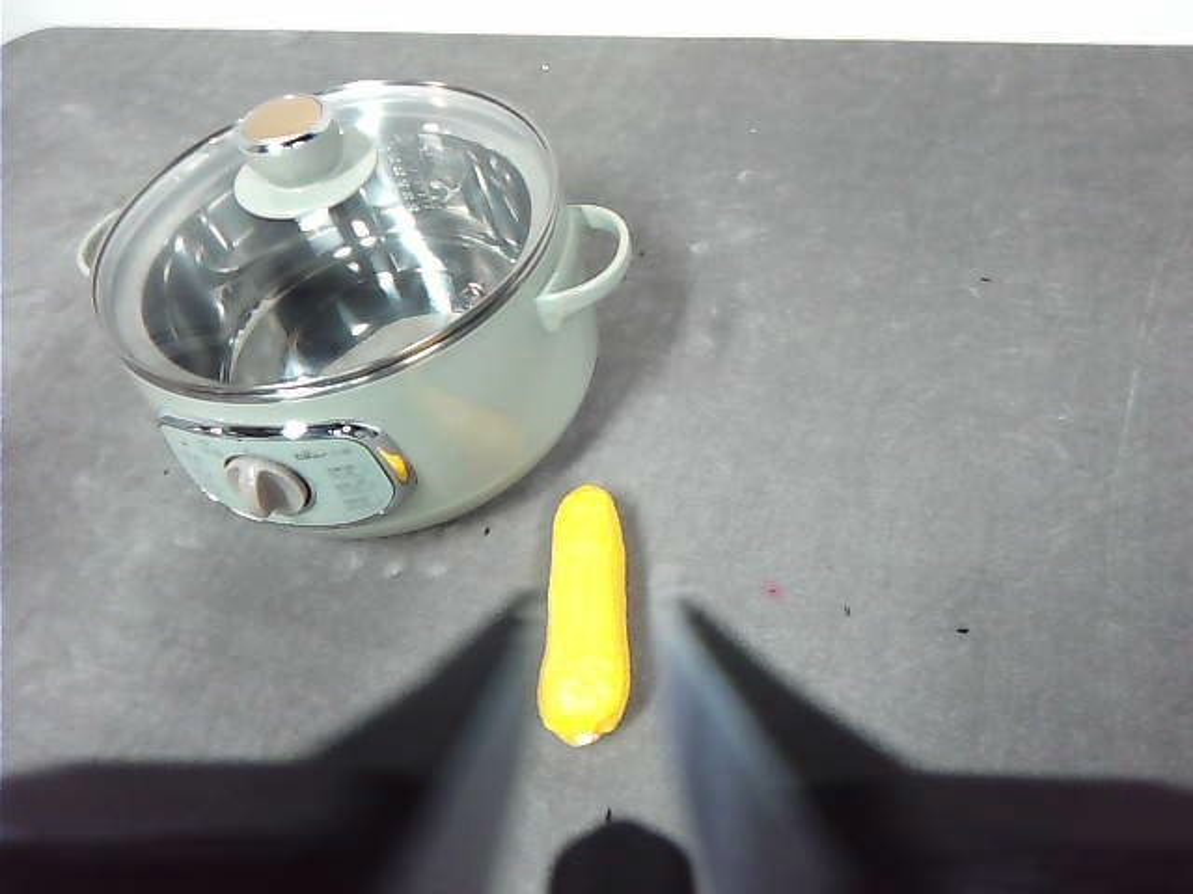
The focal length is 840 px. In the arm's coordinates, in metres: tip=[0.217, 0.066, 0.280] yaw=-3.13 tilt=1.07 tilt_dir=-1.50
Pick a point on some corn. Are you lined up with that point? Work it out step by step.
Corn: pixel (588, 611)
Going straight down, the gripper lands: below the image
Gap right in the image ≈ -0.034 m
Gap up in the image ≈ 0.124 m
Image right, in the arm's axes = (cos(yaw), sin(yaw)) = (cos(-3.13), sin(-3.13)) = (-1.000, -0.012)
Image up, in the arm's axes = (-sin(yaw), cos(yaw)) = (0.012, -1.000)
Move = gap right × image right + gap up × image up = -0.034 × (-1.000, -0.012) + 0.124 × (0.012, -1.000) = (0.035, -0.124) m
Target = tip + move = (0.217, 0.066) + (0.035, -0.124) = (0.252, -0.058) m
Length of the move = √(0.035² + (-0.124)²) = 0.129 m
Lined up (within 0.02 m)? 0.129 ≥ 0.02, so no
